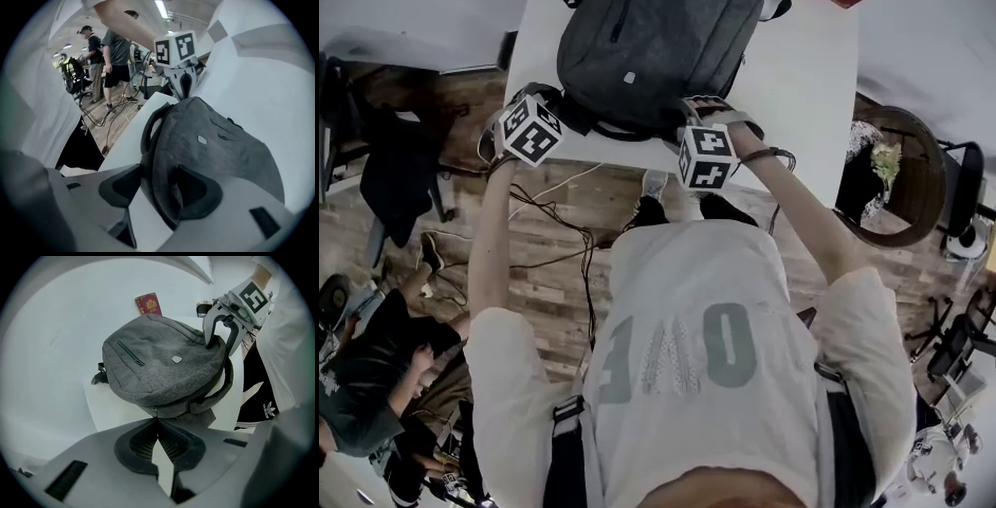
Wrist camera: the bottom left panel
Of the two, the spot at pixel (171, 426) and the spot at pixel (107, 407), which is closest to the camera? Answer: spot at pixel (171, 426)
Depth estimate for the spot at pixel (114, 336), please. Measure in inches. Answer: 10.2
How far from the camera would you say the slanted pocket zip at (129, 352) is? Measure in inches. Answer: 8.8
